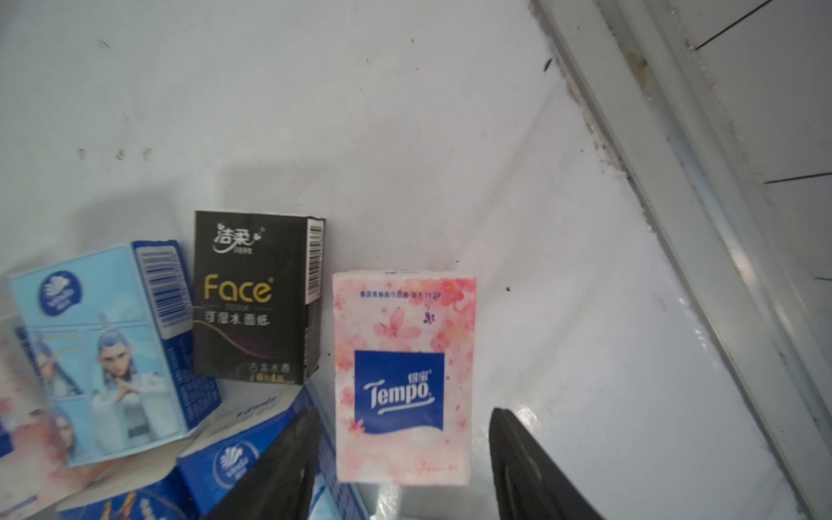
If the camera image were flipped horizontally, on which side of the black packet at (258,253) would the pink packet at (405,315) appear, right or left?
left

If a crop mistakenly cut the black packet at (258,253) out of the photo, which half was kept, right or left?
right

